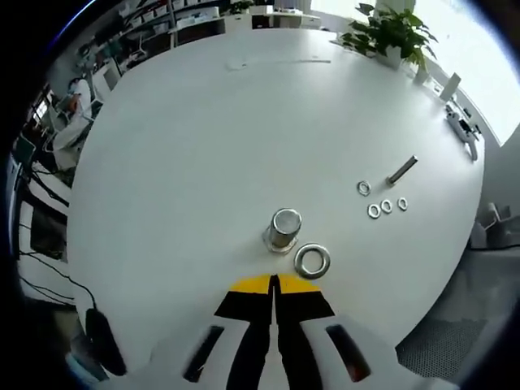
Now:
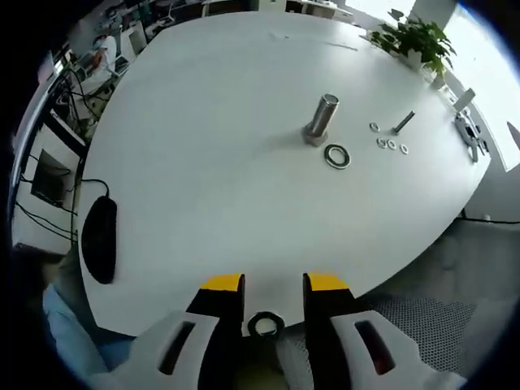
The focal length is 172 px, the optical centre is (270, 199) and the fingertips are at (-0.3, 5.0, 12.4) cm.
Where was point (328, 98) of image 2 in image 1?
[280, 225]
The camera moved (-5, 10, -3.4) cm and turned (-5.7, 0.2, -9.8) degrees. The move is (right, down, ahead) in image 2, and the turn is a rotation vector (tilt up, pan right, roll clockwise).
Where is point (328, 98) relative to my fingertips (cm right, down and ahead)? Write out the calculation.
In image 1: (280, 225)
Lens distortion: too large to triangulate
Depth by eye ≈ 13.7 cm
Right of the camera ≈ 5.5 cm
Down from the camera ≈ -9.6 cm
From the fingertips = (right, down, depth) - fingertips = (5.5, -9.6, 13.7) - (-0.3, 5.0, 12.4) = (5.8, -14.6, 1.3) cm
Would closing now pinch that exact spot? no
